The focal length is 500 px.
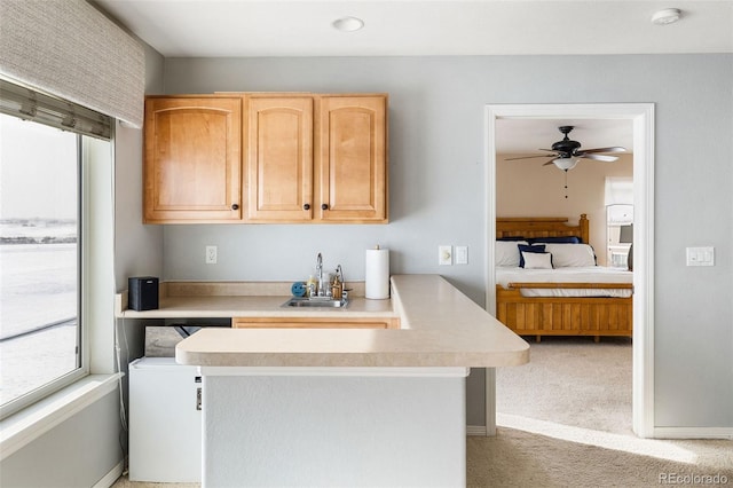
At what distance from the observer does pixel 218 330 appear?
1373 mm

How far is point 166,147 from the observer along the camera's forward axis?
111 inches

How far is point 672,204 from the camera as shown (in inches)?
117

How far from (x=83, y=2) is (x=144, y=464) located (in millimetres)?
2140

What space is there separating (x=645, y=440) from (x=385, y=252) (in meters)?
1.91

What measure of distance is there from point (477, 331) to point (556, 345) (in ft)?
14.5

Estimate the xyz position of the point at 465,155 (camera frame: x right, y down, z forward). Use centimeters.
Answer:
(61, -54, 306)

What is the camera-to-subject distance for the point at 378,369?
1.21m

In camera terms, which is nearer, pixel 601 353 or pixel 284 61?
pixel 284 61

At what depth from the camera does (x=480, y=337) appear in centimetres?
126

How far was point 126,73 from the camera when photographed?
2479mm

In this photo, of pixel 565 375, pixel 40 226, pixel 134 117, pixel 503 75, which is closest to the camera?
pixel 40 226

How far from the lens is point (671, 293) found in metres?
2.99

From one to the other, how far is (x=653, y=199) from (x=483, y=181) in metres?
1.00

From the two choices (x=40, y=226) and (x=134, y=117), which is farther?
(x=134, y=117)

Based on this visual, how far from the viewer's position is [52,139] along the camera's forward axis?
2.24 meters

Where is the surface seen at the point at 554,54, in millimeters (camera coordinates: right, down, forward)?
(1136, -1143, 3006)

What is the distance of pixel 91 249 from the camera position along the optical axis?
2.50 m

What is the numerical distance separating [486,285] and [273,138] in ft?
5.04

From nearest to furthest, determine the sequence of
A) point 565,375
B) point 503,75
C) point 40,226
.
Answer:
1. point 40,226
2. point 503,75
3. point 565,375

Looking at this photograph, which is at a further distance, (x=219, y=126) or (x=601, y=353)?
(x=601, y=353)

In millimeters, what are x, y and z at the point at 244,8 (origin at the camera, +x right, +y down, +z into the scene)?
(-585, -1129, 2391)

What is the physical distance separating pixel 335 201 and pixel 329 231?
14.0 inches
